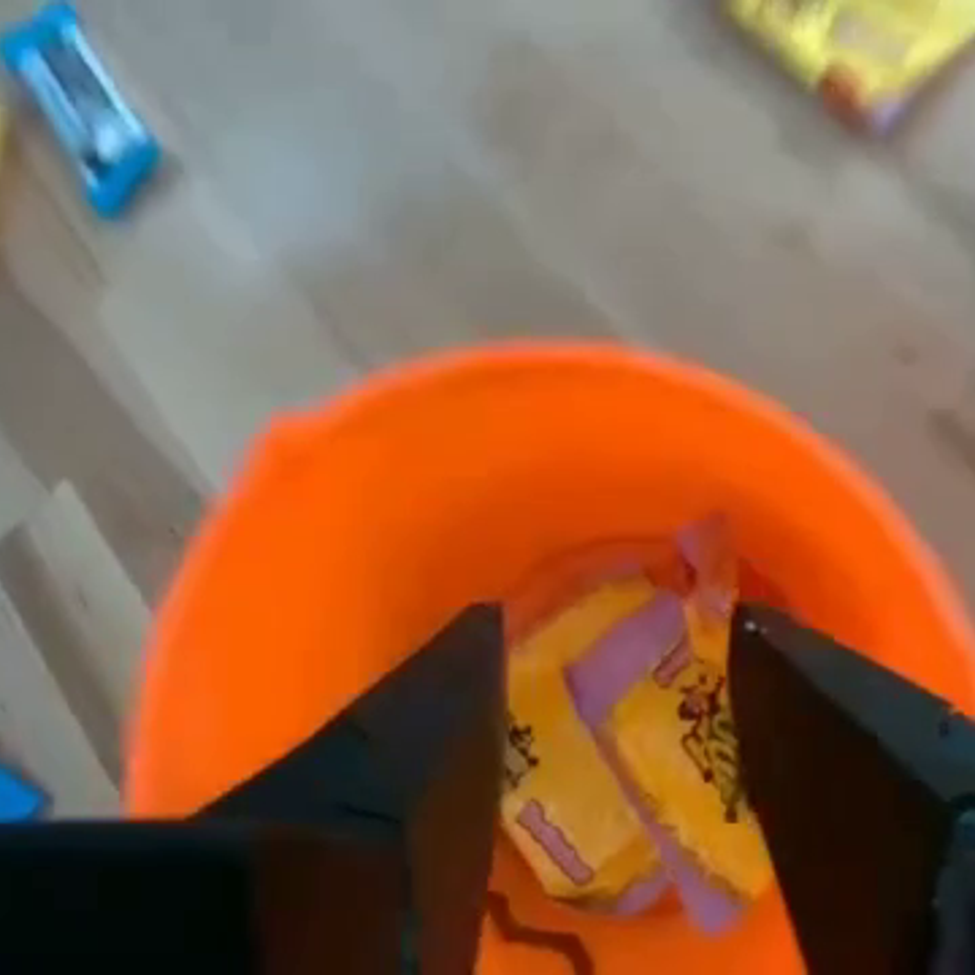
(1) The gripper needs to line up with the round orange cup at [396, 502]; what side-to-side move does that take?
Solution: Looks like 4.2 centimetres to the left.
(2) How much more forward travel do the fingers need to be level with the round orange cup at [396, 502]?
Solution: 7.6 centimetres from the fingertips.
